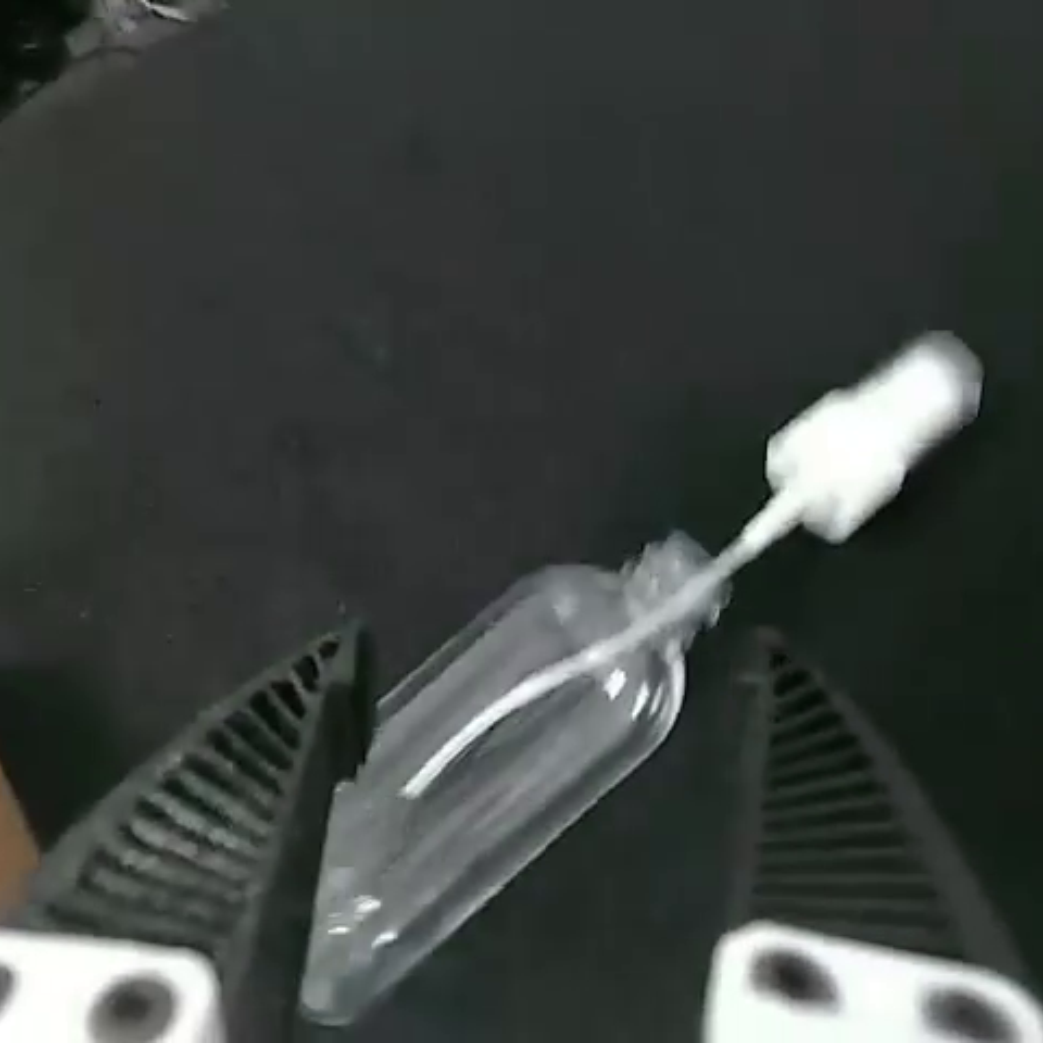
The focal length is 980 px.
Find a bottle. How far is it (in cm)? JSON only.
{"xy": [479, 772], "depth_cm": 22.0}
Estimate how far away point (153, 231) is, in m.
0.312
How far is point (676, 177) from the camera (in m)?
0.260
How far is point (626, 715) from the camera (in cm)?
21.8
